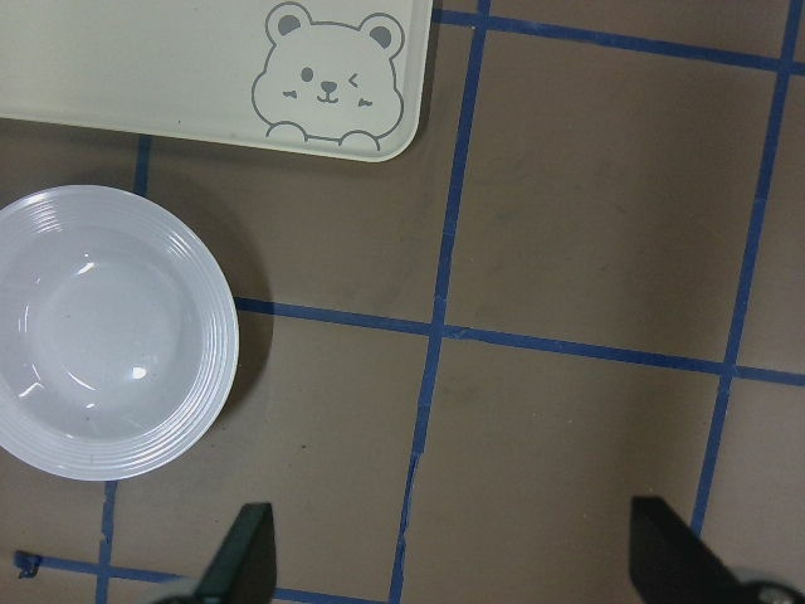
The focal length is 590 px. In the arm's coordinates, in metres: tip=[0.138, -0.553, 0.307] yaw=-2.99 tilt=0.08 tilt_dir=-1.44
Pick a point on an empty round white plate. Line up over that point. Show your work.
Empty round white plate: at (107, 330)
Spot straight below the gripper: (421, 361)
Error right in the image ≈ -0.247 m
Error up in the image ≈ 0.031 m
Image right, in the arm's axes = (cos(yaw), sin(yaw)) = (cos(-2.99), sin(-2.99)) = (-0.989, -0.151)
Image up, in the arm's axes = (-sin(yaw), cos(yaw)) = (0.151, -0.989)
Move = error right * image right + error up * image up = -0.247 * (-0.989, -0.151) + 0.031 * (0.151, -0.989) = (0.249, 0.007) m
New position = tip + move = (0.138, -0.553) + (0.249, 0.007) = (0.387, -0.546) m
Length of the move = sqrt(0.249^2 + 0.007^2) = 0.249 m
Lined up to begin with (within 0.02 m)? 0.249 >= 0.02, so no
